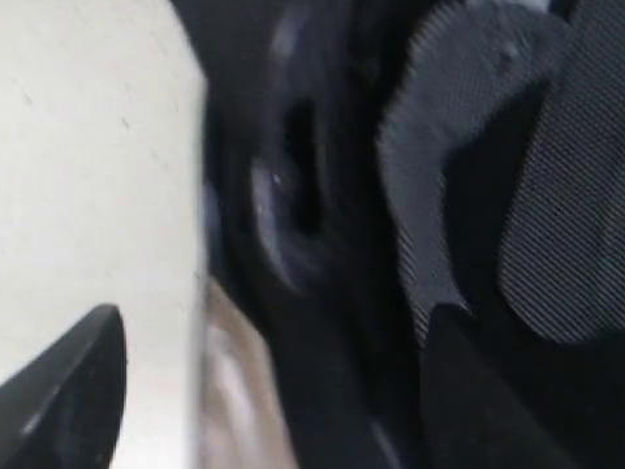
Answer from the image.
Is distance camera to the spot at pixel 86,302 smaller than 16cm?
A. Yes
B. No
B.
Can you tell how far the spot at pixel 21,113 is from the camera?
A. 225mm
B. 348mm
A.
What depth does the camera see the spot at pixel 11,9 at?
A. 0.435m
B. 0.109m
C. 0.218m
C.
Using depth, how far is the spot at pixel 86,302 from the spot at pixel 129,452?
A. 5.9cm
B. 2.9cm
A.
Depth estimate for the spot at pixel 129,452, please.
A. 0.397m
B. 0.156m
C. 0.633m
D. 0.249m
D.
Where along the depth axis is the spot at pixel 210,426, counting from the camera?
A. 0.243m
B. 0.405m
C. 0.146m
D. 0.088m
A.
